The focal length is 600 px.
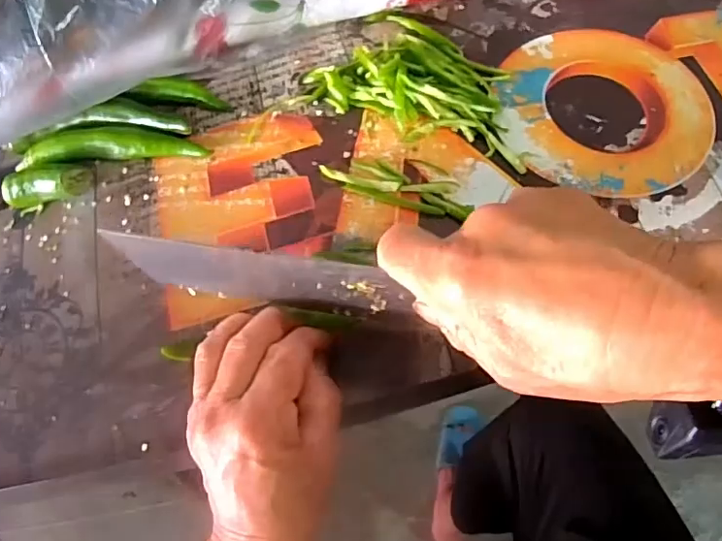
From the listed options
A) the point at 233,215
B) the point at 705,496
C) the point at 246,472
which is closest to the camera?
the point at 246,472

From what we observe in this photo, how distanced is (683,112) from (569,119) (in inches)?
3.22

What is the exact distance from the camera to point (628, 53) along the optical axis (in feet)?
1.197

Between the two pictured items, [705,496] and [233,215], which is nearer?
[233,215]

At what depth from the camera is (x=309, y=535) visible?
26.5 centimetres

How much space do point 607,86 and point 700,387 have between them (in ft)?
0.849

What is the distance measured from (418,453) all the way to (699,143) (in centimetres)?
78.6

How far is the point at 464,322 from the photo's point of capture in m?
0.195

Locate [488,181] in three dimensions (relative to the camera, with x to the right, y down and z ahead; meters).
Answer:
(0.073, -0.052, 0.337)

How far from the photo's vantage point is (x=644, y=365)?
165 mm

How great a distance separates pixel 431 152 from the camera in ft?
1.159

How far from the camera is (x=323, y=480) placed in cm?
27.3

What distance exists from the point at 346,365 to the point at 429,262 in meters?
0.118

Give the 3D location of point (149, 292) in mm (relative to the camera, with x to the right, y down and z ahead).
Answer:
(-127, 13, 344)

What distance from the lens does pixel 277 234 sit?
1.127 feet

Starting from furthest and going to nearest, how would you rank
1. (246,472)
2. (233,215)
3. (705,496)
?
(705,496) → (233,215) → (246,472)

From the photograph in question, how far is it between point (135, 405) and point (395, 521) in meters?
0.719

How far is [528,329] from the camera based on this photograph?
182mm

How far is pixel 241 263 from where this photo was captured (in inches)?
9.44

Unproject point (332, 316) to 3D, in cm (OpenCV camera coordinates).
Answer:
(-1.4, 2.3, 30.1)

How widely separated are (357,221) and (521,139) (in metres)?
0.112
